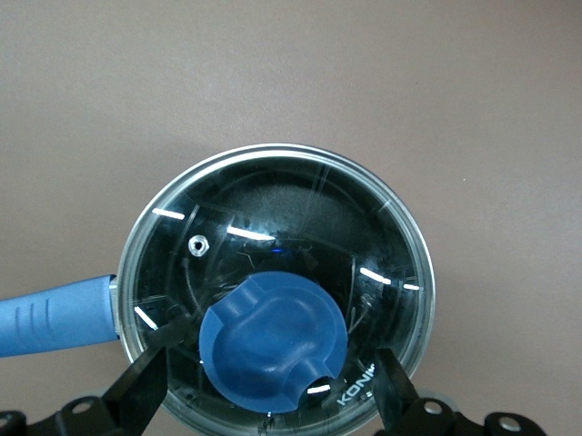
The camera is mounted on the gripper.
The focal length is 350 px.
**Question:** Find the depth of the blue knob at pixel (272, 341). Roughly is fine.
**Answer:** 15 centimeters

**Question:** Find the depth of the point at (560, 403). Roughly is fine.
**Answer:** 30 centimeters

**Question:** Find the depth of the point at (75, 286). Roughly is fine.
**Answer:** 20 centimeters

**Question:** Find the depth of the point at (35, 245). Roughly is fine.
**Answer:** 27 centimeters

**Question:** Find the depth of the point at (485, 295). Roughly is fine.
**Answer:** 29 centimeters

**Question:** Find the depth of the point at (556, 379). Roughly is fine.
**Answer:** 30 centimeters

